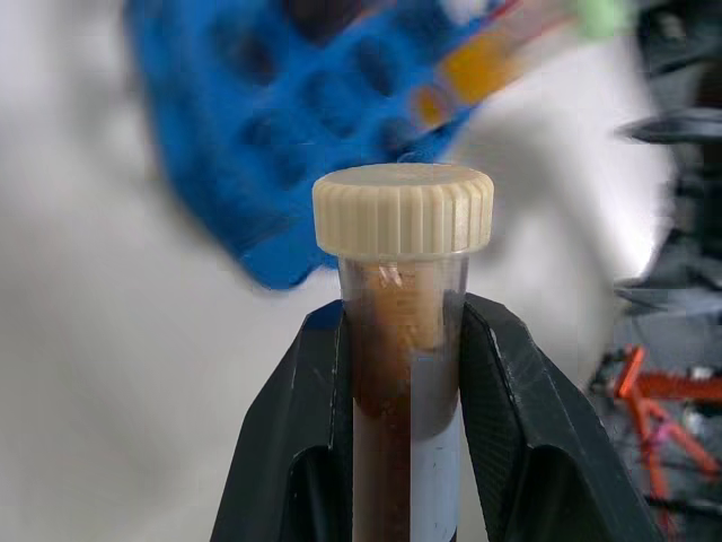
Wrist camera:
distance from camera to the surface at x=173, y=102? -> Around 17 centimeters.
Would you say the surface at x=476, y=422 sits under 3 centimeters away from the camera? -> no
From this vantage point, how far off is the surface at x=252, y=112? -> Approximately 16 centimeters.
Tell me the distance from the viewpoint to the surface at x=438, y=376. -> Approximately 8 centimeters.
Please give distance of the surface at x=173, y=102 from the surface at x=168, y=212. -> Best guess: 4 centimeters.
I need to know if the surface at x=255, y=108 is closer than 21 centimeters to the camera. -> yes
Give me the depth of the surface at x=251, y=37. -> Estimated at 16 centimeters.
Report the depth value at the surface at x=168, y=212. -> 18 centimeters from the camera.
